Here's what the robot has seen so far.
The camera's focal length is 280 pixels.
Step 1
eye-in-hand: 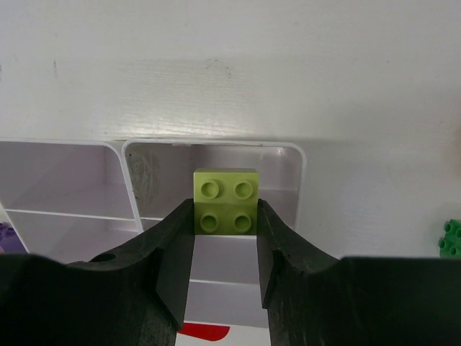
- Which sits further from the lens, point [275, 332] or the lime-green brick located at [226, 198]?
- The lime-green brick located at [226, 198].
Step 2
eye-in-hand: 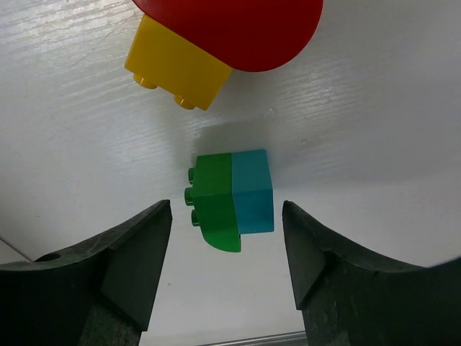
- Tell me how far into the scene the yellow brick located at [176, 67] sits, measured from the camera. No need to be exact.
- The camera is 9 cm from the yellow brick located at [176, 67].
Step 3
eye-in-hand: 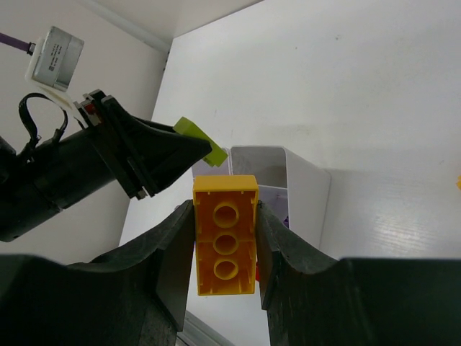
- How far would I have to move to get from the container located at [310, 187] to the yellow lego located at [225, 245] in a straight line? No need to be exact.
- Roughly 26 cm.
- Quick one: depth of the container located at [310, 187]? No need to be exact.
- I'd estimate 38 cm.
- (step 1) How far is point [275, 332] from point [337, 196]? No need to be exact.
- Just about 21 cm.
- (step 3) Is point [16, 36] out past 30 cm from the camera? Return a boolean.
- true
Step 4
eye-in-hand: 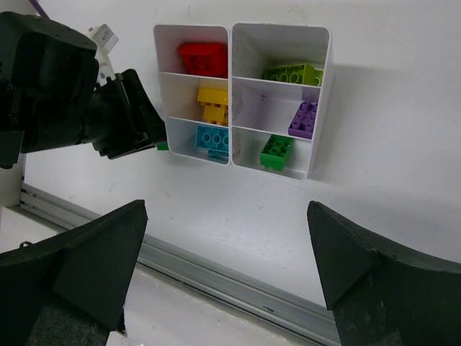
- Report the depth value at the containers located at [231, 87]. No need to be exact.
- Close to 30 cm.
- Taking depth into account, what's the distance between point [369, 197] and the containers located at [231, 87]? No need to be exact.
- About 22 cm.
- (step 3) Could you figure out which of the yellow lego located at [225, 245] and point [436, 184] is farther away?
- Point [436, 184] is more distant.
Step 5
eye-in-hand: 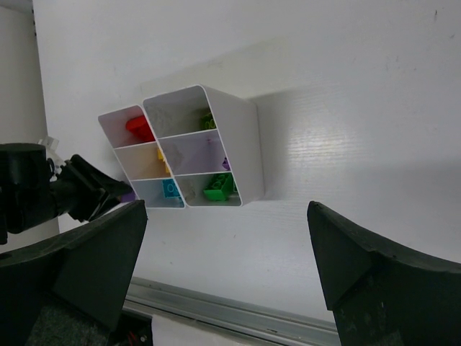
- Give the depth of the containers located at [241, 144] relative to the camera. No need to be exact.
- That's 36 cm.
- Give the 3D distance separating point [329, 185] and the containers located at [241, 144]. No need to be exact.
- About 13 cm.
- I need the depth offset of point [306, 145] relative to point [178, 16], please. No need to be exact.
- Looks like -9 cm.
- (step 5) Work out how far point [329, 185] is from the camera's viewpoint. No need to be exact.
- Maybe 37 cm.
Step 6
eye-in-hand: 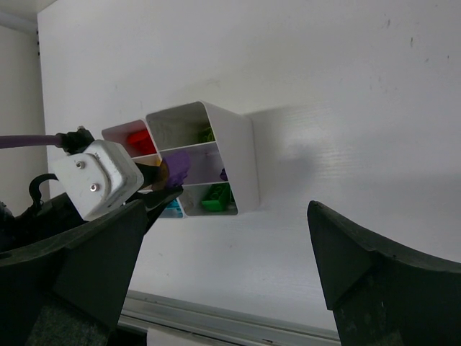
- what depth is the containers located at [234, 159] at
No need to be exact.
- About 38 cm from the camera.
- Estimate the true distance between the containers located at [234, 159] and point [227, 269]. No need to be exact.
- Just about 21 cm.
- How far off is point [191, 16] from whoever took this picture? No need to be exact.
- It's 49 cm away.
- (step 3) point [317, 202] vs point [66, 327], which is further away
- Point [317, 202] is the more distant one.
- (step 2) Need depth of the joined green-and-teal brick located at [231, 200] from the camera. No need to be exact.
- About 13 cm from the camera.
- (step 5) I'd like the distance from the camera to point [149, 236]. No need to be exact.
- Point [149, 236] sits about 56 cm away.
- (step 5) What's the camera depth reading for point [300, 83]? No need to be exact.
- 38 cm.
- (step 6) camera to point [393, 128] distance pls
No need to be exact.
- It's roughly 35 cm from the lens.
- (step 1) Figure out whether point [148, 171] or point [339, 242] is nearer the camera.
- Point [148, 171] is closer to the camera.
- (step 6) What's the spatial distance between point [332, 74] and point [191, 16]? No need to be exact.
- 28 cm or so.
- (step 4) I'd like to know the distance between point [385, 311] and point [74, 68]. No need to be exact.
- About 28 cm.
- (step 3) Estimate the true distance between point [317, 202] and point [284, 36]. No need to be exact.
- My estimate is 36 cm.
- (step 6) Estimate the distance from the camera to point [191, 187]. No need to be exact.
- Estimated at 44 cm.
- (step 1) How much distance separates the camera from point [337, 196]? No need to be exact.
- Point [337, 196] sits about 27 cm away.
